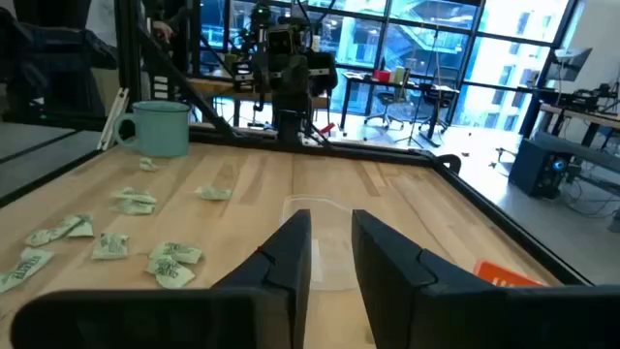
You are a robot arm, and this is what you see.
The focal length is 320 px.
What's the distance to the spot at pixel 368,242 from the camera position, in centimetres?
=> 8.4 cm
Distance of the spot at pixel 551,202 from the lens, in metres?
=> 2.893 m
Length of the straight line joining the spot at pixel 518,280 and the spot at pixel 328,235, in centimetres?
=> 22.0 cm
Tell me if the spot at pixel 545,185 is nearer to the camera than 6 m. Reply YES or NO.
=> YES
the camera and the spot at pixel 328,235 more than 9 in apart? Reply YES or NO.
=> YES
